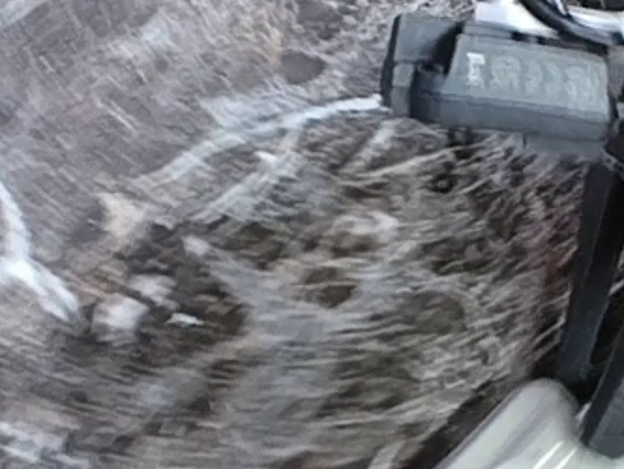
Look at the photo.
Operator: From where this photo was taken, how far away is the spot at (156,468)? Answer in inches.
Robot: Its depth is about 7.5in.
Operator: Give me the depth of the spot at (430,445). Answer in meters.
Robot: The camera is 0.196m from the spot at (430,445).
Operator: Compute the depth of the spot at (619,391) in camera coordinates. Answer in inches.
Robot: It's 6.1in away.
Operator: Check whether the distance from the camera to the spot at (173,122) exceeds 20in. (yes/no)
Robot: No.
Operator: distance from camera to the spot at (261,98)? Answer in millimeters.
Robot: I'd estimate 232mm.
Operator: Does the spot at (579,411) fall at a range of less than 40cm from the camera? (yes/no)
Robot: Yes.
